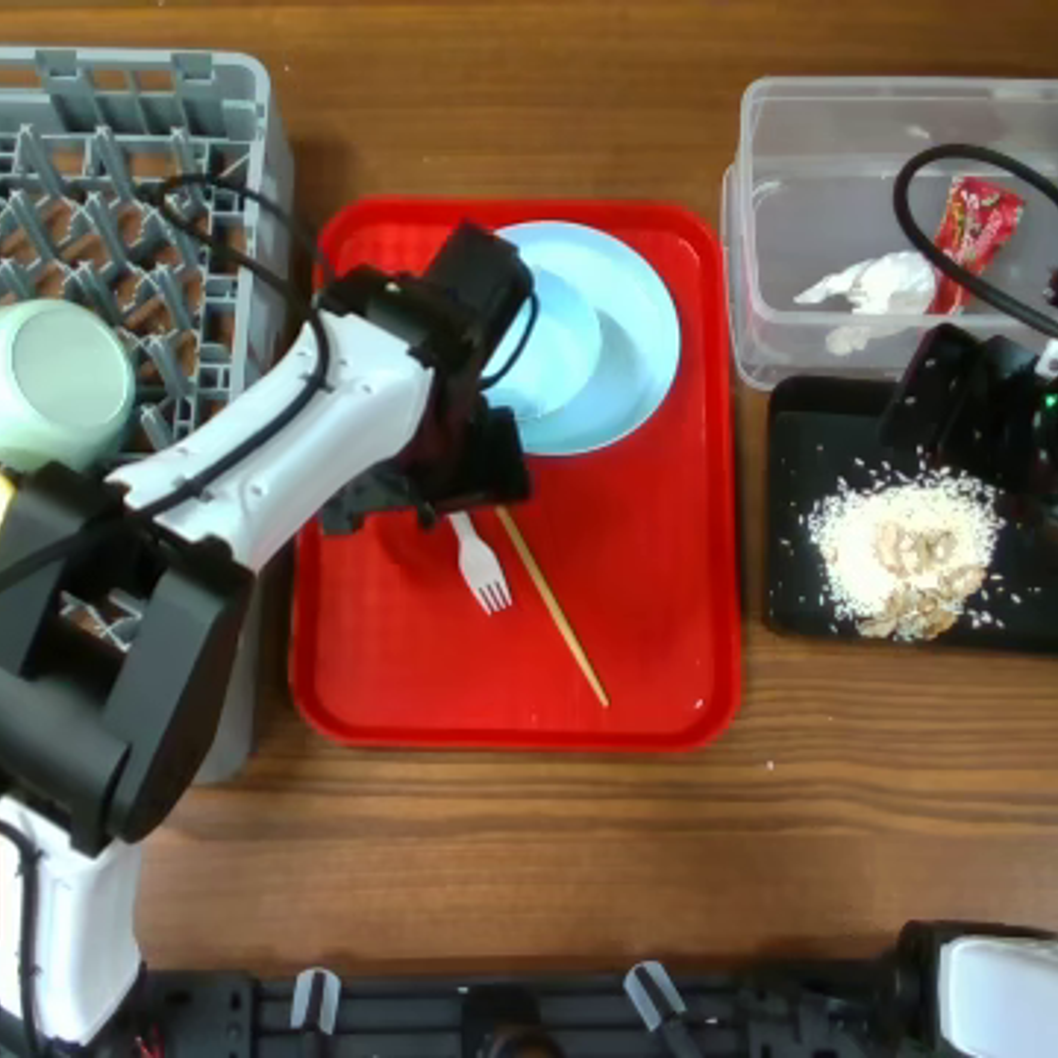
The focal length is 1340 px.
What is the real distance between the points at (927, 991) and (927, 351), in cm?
32.9
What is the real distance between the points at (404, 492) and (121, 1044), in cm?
33.7
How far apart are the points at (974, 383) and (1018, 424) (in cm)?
2.9
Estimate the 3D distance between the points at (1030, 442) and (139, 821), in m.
0.42
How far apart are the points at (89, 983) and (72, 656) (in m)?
0.22
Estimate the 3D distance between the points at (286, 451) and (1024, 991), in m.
0.40
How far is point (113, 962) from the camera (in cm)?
65.8
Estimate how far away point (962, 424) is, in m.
0.63
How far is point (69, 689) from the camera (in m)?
0.50
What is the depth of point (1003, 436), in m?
0.63
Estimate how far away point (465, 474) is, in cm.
80.7
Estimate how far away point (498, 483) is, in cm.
80.4
